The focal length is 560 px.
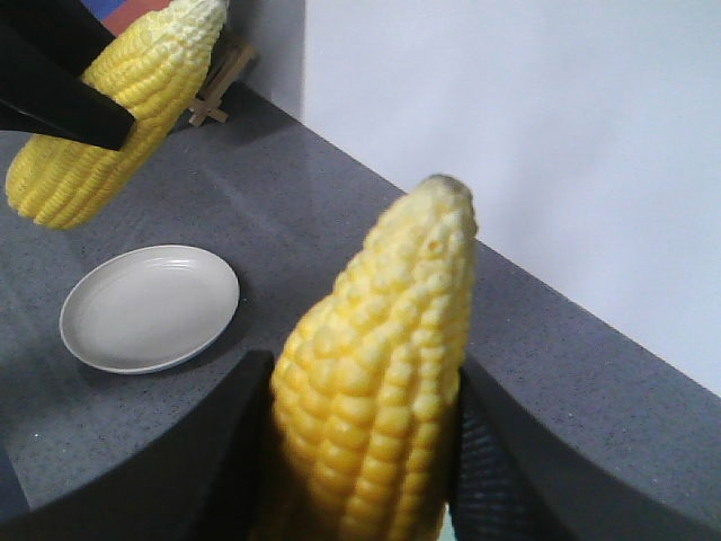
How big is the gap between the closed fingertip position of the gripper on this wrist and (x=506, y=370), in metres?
0.54

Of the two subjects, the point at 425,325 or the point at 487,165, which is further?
the point at 487,165

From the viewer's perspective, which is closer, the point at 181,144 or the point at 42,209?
the point at 42,209

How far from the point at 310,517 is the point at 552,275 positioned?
0.66 meters

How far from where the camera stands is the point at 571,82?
0.60 meters

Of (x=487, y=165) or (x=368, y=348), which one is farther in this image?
(x=487, y=165)

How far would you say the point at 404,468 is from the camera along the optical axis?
9.7cm

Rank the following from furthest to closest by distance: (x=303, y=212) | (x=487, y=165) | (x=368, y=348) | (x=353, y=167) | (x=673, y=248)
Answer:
(x=353, y=167) > (x=303, y=212) > (x=487, y=165) > (x=673, y=248) > (x=368, y=348)

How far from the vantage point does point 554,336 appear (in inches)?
25.99

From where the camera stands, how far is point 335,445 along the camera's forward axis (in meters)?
0.10

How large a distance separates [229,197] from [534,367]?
0.51 meters

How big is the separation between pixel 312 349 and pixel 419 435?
0.02m

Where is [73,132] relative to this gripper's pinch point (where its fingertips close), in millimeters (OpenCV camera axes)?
(-133, -85, 138)

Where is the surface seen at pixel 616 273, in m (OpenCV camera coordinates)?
(0.291, 0.025, 0.639)

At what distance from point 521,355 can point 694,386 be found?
0.18 meters

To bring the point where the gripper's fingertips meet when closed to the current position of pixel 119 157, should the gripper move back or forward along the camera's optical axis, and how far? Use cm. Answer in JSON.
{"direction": "forward", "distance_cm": 16.4}

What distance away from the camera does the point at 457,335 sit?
0.10 meters

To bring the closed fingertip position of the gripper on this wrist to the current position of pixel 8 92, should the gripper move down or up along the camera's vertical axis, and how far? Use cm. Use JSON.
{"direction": "up", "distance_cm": 9.9}

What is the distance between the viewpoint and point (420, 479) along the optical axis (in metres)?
0.10

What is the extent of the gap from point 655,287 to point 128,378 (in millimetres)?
578

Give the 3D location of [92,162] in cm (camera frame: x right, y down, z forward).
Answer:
(-13.7, -4.5, 28.6)

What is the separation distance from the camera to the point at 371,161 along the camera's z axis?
0.92 metres

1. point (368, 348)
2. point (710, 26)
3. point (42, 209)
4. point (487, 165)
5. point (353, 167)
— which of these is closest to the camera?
point (368, 348)

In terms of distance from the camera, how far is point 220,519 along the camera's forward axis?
0.246 ft

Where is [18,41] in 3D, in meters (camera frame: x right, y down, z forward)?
(-0.148, -0.091, 0.241)

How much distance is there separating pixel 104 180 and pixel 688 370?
0.61 meters

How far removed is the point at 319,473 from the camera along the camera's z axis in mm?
97
